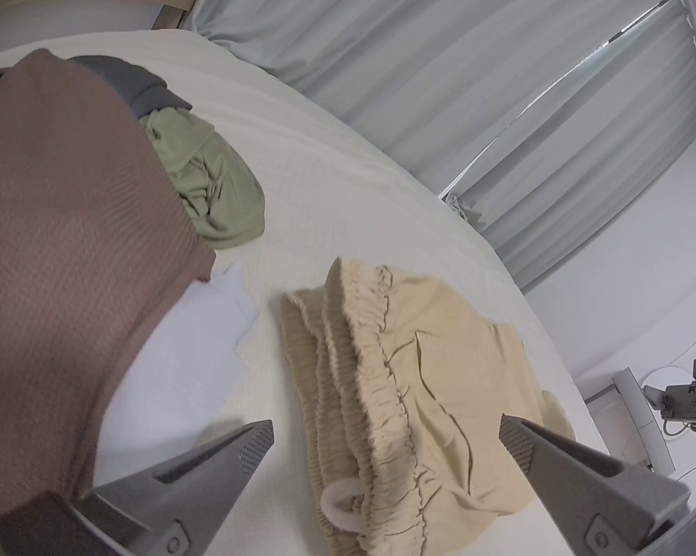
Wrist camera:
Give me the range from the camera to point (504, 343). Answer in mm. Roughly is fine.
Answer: About 280 millimeters.
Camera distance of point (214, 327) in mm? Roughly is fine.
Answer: About 106 millimeters.
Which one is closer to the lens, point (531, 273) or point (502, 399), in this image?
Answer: Point (502, 399).
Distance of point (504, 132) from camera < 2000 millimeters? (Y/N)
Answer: Y.
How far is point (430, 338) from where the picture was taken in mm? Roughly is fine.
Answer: About 180 millimeters.
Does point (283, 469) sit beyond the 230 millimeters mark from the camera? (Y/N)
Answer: N.
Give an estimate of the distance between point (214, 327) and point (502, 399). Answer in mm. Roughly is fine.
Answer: About 255 millimeters.
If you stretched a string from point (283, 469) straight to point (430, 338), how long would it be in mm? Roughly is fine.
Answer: About 136 millimeters.
